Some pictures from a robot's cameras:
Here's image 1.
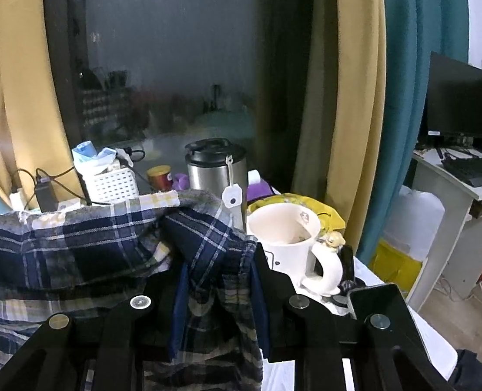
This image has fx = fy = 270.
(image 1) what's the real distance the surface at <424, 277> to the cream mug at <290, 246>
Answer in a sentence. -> It comes to 86.9cm.
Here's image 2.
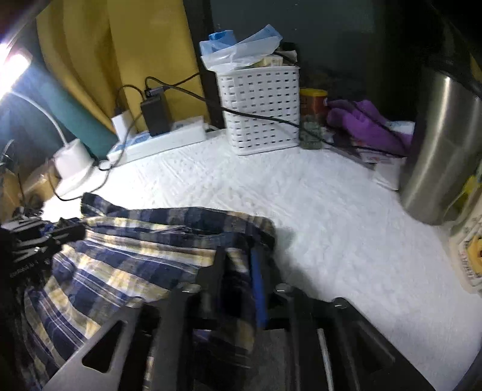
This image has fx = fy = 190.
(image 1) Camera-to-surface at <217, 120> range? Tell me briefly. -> About 63.9cm from the camera.
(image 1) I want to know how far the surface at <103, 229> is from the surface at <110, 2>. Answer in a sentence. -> I get 58.1cm.
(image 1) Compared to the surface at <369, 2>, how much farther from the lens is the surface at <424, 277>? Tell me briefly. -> Roughly 41.8cm.
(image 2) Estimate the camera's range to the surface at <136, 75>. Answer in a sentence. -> I'd say 22.1cm.
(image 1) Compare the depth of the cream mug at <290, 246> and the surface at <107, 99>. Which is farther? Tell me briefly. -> Probably the surface at <107, 99>.
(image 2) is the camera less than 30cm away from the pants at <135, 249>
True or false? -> true
